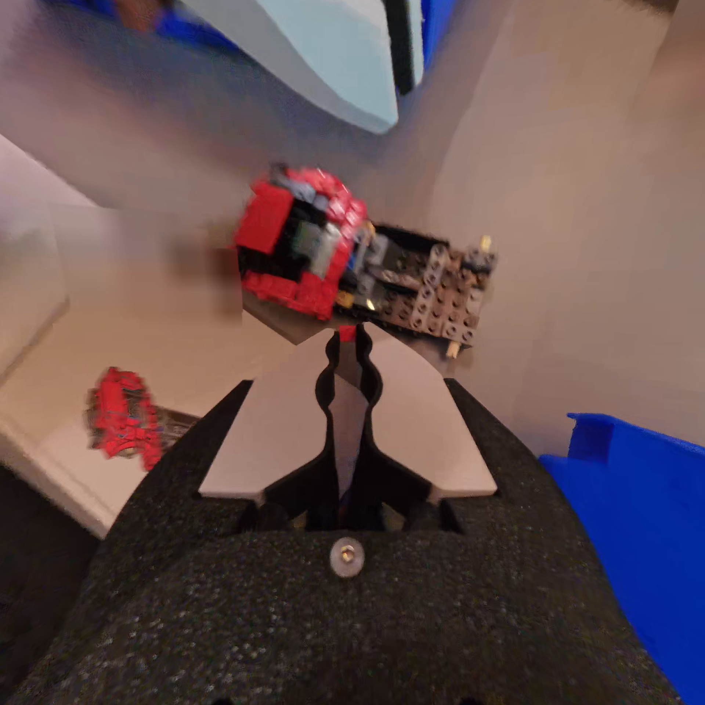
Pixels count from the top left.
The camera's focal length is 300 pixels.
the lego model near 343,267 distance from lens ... 147 millimeters
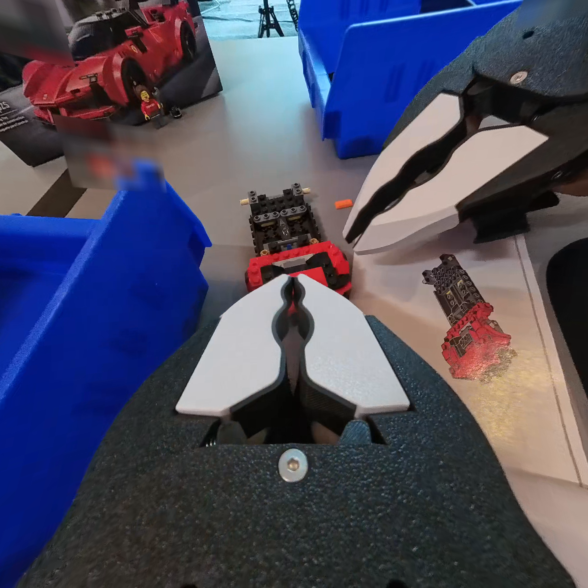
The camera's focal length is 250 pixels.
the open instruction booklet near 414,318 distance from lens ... 169 millimeters
